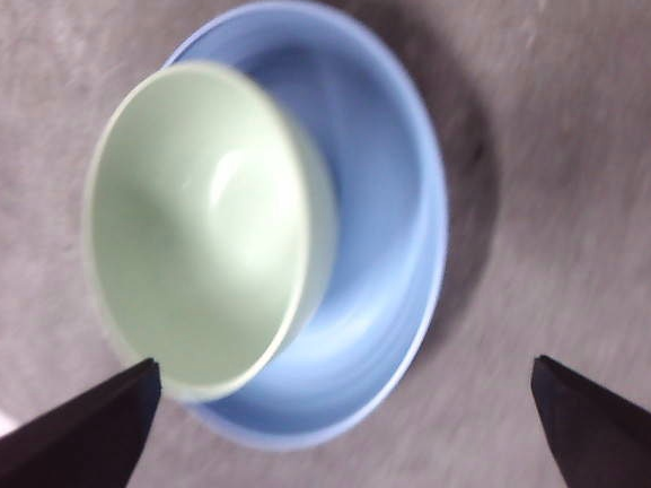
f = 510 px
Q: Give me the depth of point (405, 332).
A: About 8.2 inches
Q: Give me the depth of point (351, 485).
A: About 9.7 inches
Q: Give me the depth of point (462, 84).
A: About 8.2 inches
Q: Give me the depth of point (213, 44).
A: About 10.3 inches
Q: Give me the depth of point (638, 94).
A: About 6.9 inches
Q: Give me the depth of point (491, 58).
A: About 8.0 inches
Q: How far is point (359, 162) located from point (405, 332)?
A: About 3.2 inches
